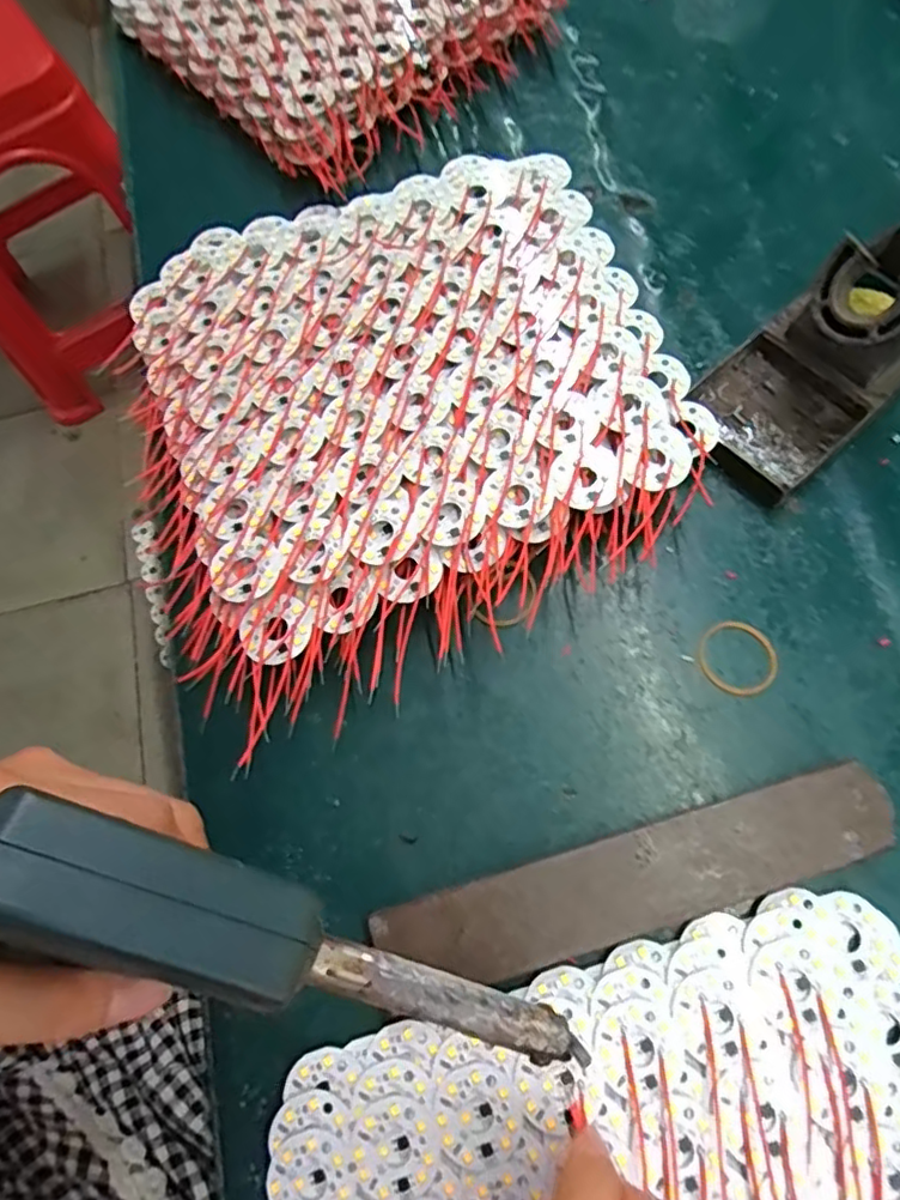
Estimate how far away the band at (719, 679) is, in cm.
29.3
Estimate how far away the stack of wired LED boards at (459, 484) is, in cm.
32.9
